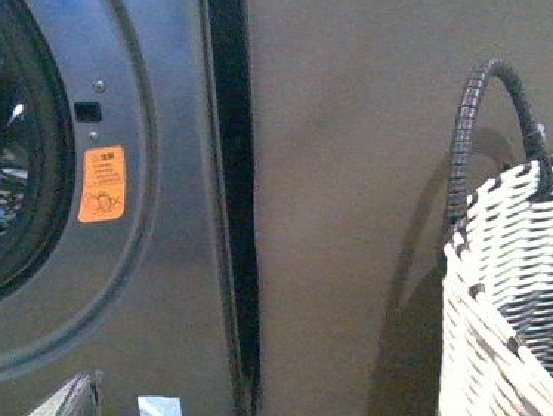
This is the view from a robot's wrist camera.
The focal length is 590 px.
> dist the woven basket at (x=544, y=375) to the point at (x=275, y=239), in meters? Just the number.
0.306
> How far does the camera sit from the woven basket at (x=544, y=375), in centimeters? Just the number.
21.8
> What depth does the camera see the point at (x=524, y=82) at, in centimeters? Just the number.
43.4
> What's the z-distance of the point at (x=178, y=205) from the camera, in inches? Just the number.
18.3
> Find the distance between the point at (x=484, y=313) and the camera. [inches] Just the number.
10.1
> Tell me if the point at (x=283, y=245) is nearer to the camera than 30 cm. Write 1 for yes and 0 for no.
0
